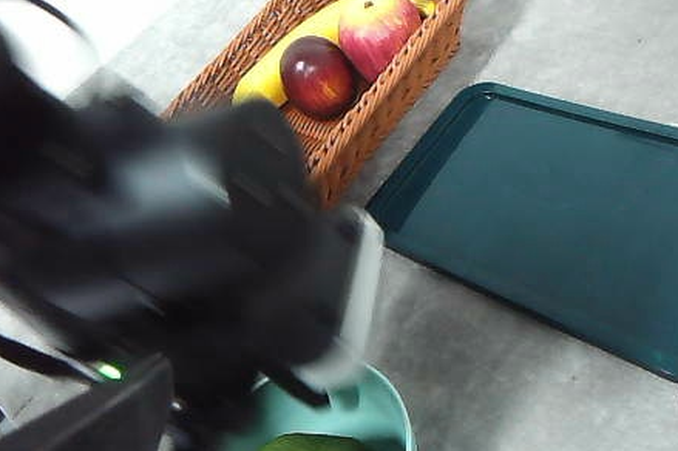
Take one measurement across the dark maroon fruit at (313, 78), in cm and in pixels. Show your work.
Real size ≈ 5.7 cm
Endpoints: (286, 94), (348, 60)
Size in the image = √((348 - 286)² + (94 - 60)²) = 71 px
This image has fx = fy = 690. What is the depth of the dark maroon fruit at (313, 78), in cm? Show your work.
Depth = focal length × real size / size in the image = 690 × 5.7 / 71 = 55.4 cm
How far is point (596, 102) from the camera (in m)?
0.51
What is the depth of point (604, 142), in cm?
48.3
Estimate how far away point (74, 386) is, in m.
0.51
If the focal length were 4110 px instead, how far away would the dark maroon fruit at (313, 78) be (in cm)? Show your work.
Depth = focal length × real size / size in the image = 4110 × 5.7 / 71 = 330.0 cm
